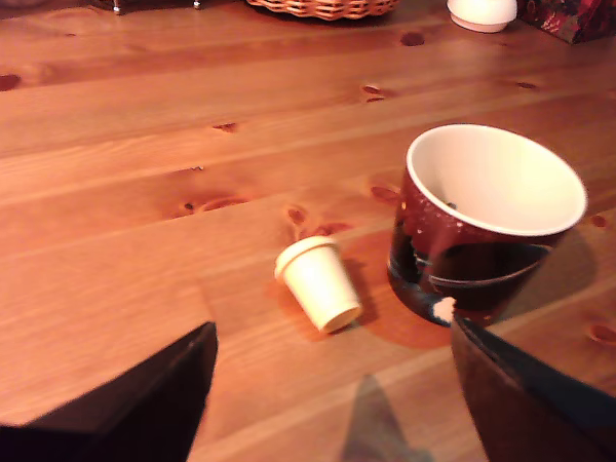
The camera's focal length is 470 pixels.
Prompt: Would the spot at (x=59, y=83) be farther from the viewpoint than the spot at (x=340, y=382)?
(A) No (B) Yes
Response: B

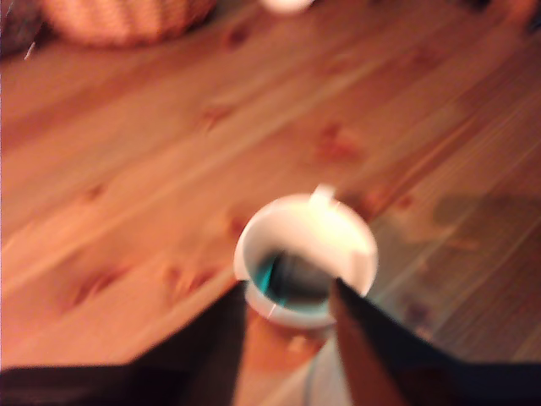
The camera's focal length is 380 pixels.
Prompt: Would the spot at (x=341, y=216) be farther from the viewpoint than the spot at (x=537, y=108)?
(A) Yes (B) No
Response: B

